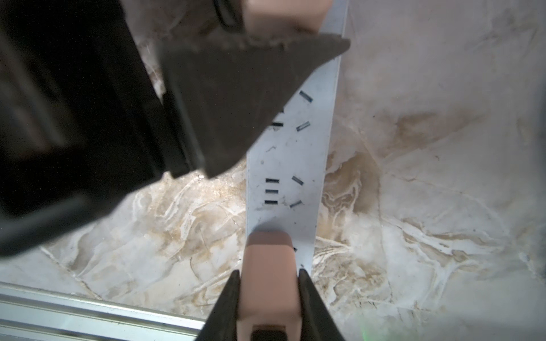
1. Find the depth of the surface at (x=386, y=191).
Approximately 0.139 m.
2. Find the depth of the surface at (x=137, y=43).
Approximately 0.112 m.
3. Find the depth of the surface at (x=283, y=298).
Approximately 0.068 m.
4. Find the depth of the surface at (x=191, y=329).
Approximately 0.179 m.
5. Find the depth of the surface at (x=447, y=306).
Approximately 0.170 m.
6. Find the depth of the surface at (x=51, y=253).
Approximately 0.154 m.
